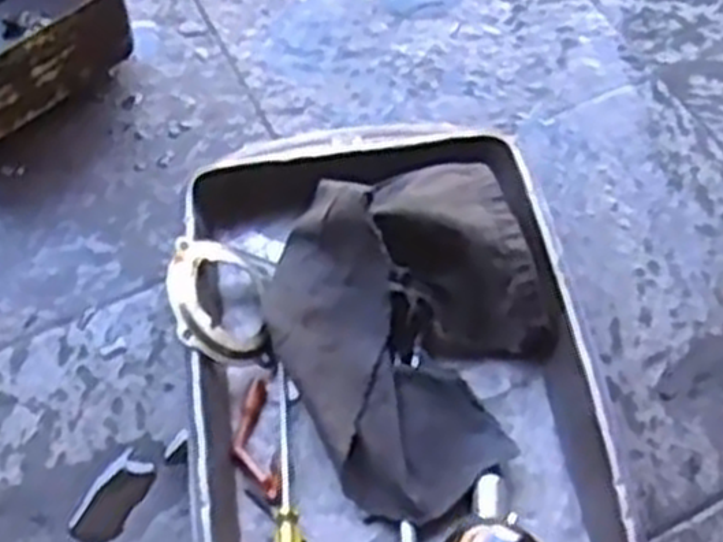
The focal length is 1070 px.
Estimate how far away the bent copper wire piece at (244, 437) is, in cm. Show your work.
Opposite edges: (252, 378), (271, 505)
Real span ≈ 8.1 cm
Span in the image = sqrt((271 - 252)^2 + (505 - 378)^2) = 128 px
Distance from the camera = focal length * real span / span in the image = 1070 * 8.1 / 128 = 67.7 cm
